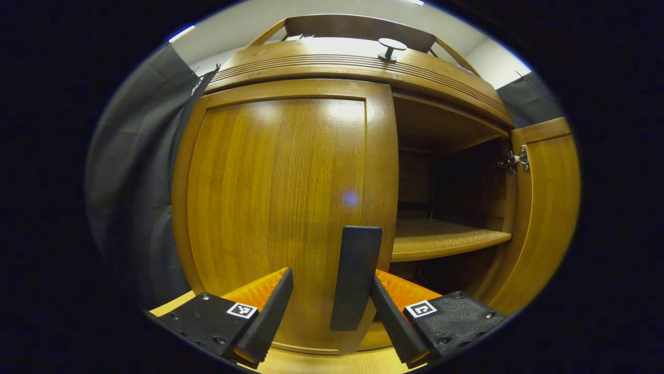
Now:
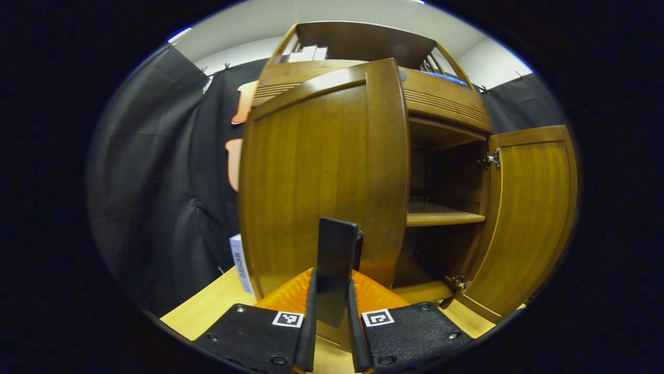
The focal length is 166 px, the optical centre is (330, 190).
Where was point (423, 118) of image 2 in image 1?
[435, 100]
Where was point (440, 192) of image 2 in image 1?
[448, 207]
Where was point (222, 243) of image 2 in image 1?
hidden
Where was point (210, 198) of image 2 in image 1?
hidden
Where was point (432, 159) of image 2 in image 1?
[438, 167]
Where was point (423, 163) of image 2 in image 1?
[426, 172]
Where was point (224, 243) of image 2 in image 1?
hidden
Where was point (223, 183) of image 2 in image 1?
hidden
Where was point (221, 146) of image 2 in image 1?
hidden
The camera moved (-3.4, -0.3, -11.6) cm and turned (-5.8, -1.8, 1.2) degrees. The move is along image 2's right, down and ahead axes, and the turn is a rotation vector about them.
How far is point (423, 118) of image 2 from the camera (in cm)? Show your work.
In image 1: (435, 100)
Lens distortion: too large to triangulate
Depth by eye ~ 25.0 cm
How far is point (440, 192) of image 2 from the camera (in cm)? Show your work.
In image 1: (448, 207)
Lens distortion: too large to triangulate
Depth by eye ~ 50.6 cm
